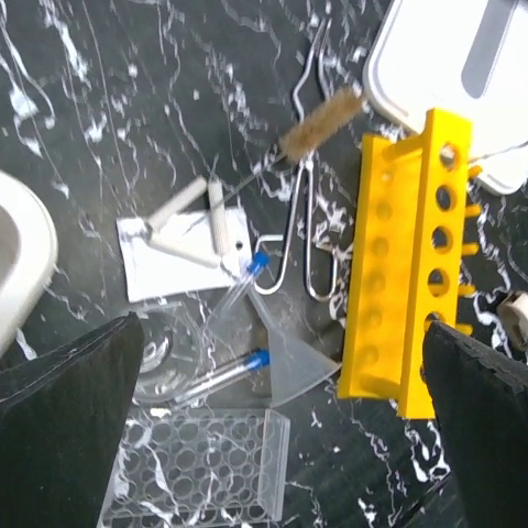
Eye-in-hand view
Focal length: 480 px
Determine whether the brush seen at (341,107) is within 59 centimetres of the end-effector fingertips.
yes
